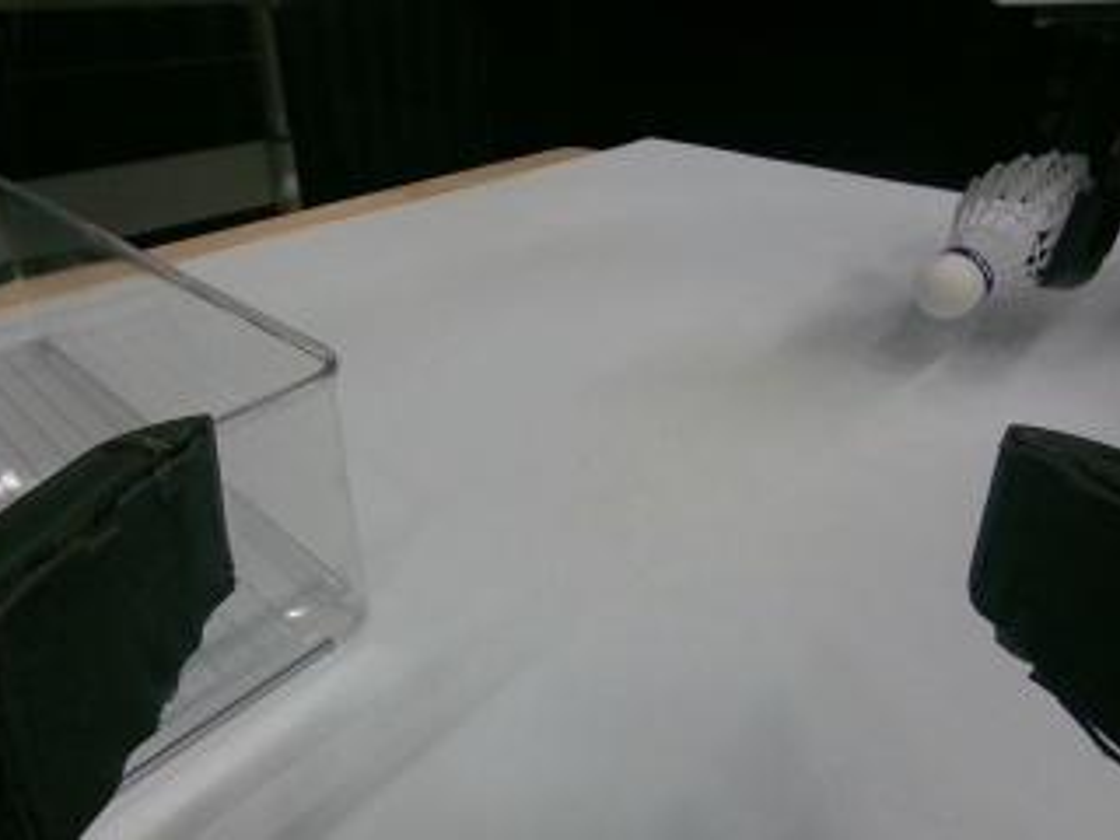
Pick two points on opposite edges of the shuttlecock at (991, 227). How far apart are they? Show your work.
Physical size ≈ 4.2 cm
Edge pixels: (956, 207), (1048, 259)
Size in the image = sqrt((1048 - 956)^2 + (259 - 207)^2) = 106 px
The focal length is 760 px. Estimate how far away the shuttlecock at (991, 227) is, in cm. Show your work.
Distance = focal length * physical size / size in the image = 760 * 4.2 / 106 = 30.1 cm
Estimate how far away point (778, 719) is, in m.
0.18
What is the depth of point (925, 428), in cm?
29.6
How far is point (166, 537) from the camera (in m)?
0.08
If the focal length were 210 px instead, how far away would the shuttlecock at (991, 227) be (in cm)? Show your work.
Distance = focal length * physical size / size in the image = 210 * 4.2 / 106 = 8.3 cm
